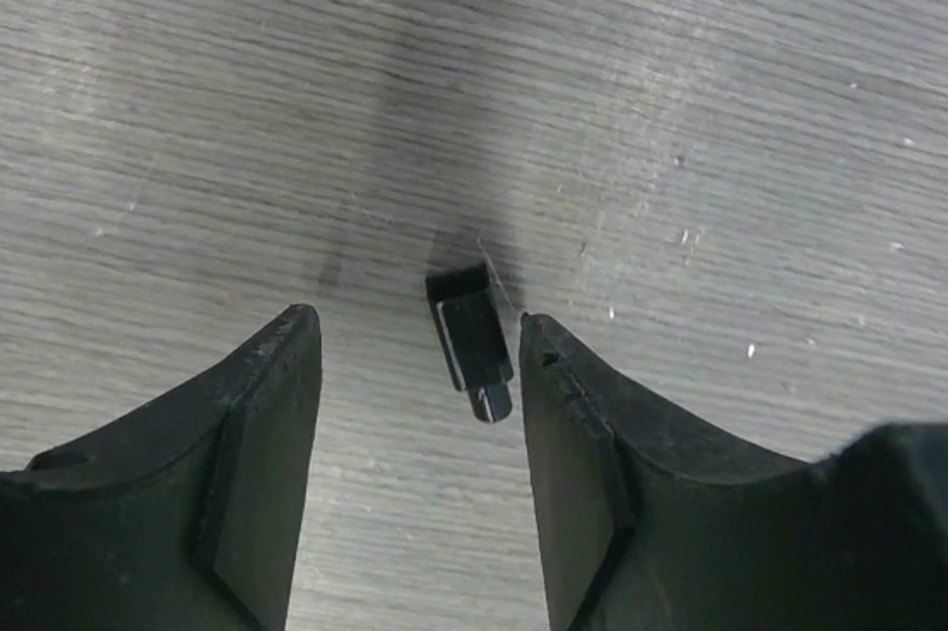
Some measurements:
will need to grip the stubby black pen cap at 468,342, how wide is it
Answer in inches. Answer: 0.5 inches.
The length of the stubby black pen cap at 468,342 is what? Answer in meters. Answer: 0.034 meters.
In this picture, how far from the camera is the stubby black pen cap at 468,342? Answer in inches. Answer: 6.0 inches.
